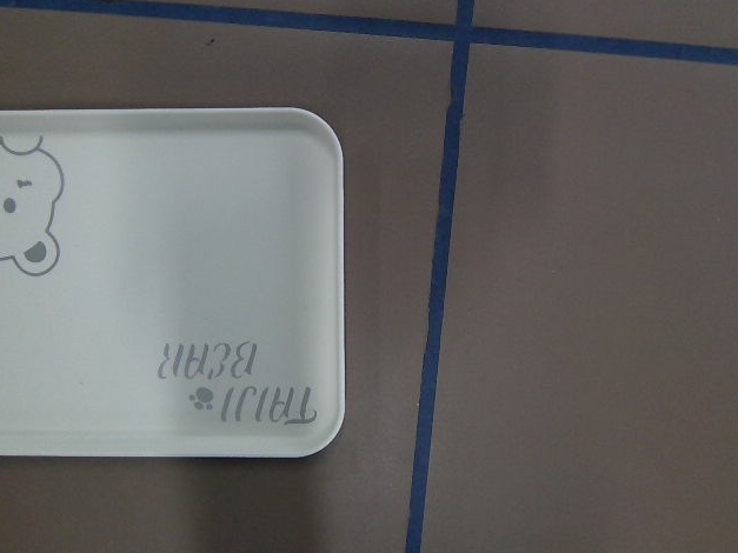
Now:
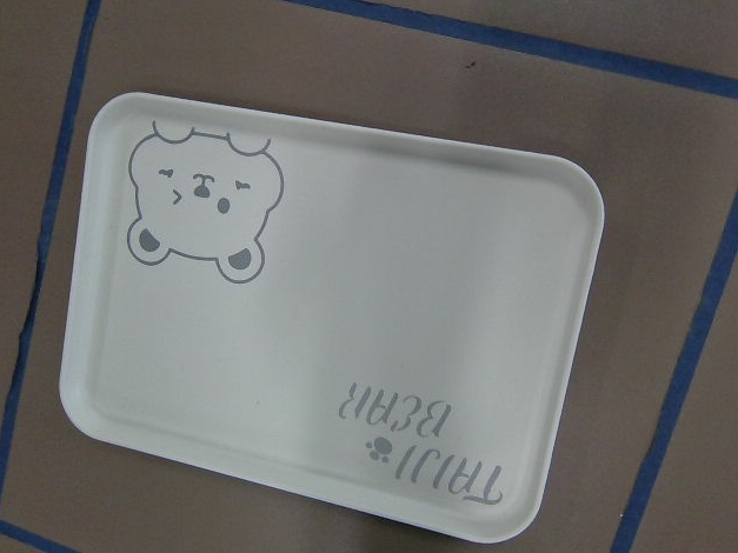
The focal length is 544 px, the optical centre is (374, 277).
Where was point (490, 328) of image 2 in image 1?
[275, 268]
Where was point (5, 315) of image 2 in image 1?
out of view
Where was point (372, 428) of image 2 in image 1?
[192, 381]
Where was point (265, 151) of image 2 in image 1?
[39, 147]
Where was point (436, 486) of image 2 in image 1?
[258, 419]
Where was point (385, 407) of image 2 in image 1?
[199, 359]
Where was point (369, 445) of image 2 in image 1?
[191, 397]
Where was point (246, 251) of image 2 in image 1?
[40, 243]
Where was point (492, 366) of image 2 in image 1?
[284, 301]
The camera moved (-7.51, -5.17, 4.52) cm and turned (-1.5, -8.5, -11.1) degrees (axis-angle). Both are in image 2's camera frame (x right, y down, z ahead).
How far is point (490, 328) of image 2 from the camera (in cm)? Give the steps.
Same point in image 1: (275, 268)
Lens distortion: small
Without the rotation = (275, 268) rotated by (1.5, 8.5, 11.1) degrees = (361, 243)
Parallax in x = 361 - 490 = -129 px
Pixels from centre = 361 - 374 = -13 px
Depth = (focal length × move right - pixels from centre × move ahead) / parallax = (544 × (-7.51) - (-13) × 4.52) / (-129) = (-4085.44 - (-58.76)) / (-129) = -4026.68 / (-129) = 31.2 cm
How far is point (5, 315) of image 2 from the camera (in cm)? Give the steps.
Same point in image 1: out of view, so can't triangulate
Estimated depth ≈ 37.2 cm
